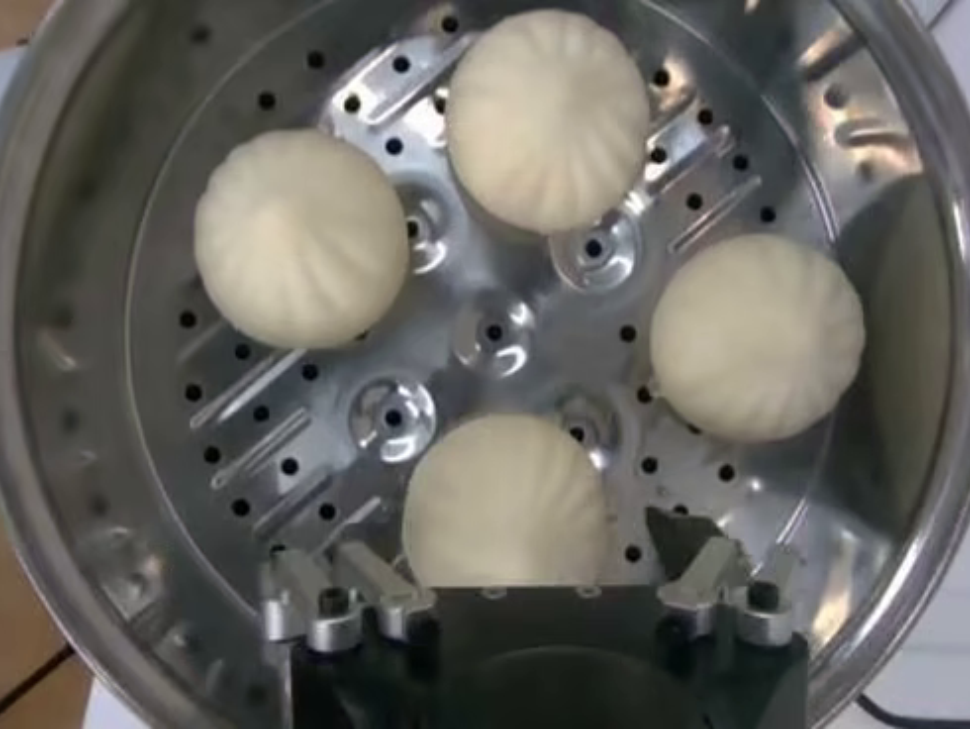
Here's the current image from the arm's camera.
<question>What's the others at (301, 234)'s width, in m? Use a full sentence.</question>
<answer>To fit around the others at (301, 234), the fingers should spread 0.071 m.</answer>
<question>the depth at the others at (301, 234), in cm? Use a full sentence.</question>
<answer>The others at (301, 234) has a depth from the camera of 20.8 cm.</answer>
